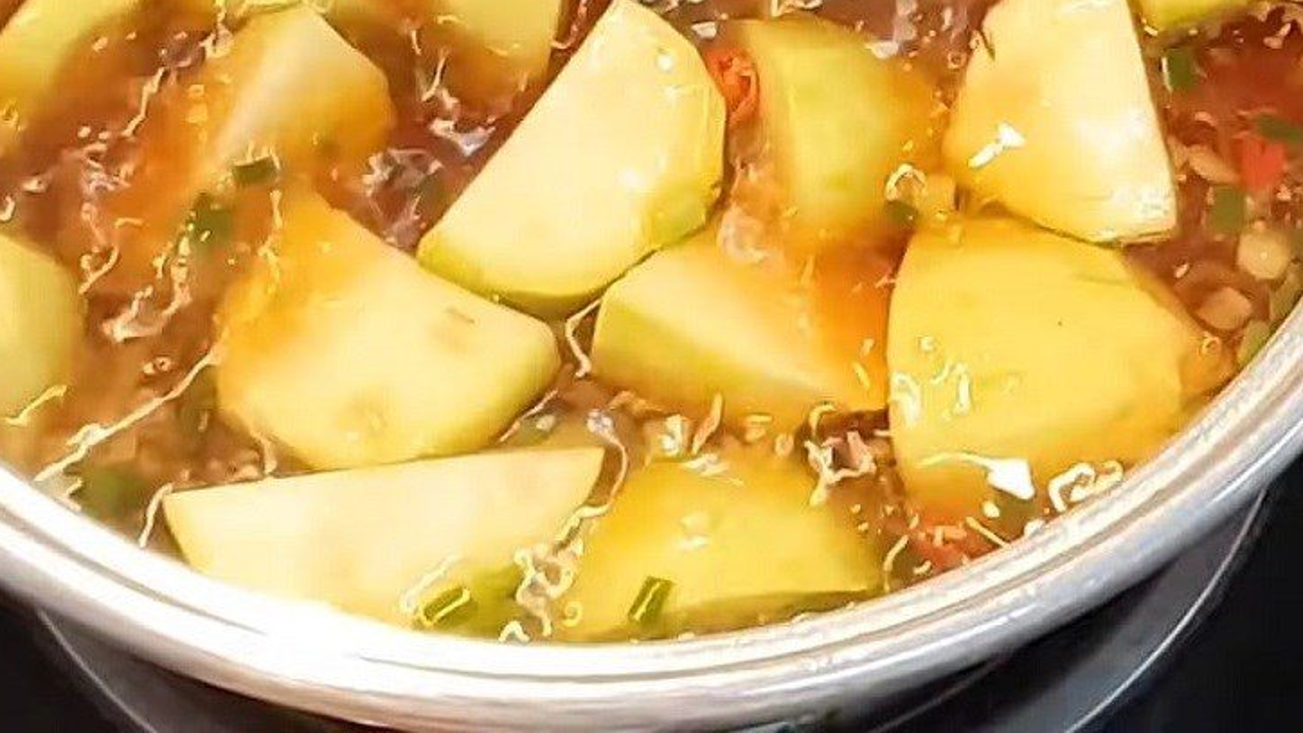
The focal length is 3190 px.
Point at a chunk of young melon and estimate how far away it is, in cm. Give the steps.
Position in the image: (387, 528)
Edge pixels: (182, 550), (585, 499)
Size in pixels = √((585 - 182)² + (550 - 499)²) = 406 px
Actual size ≈ 6.0 cm
Depth = focal length · actual size / size in pixels = 3190 · 6.0 / 406 = 47.1 cm
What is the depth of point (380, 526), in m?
0.468
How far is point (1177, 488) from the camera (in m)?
0.450
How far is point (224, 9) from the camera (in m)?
0.523
